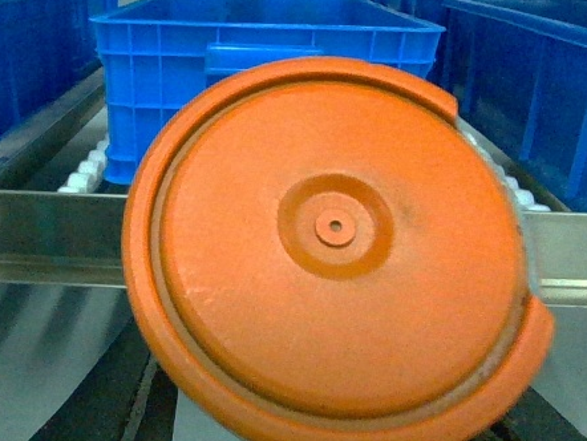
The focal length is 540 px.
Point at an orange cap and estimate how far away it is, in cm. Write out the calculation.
Location: (324, 262)
Edge pixels: (142, 331), (510, 204)
Span in the image = sqrt((510 - 142)**2 + (331 - 204)**2) = 389 px
True span ~ 4.8 cm
Distance = focal length * true span / span in the image = 540 * 4.8 / 389 = 6.7 cm
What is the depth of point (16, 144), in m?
0.60
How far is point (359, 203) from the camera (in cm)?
6.6
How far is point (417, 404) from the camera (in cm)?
6.3
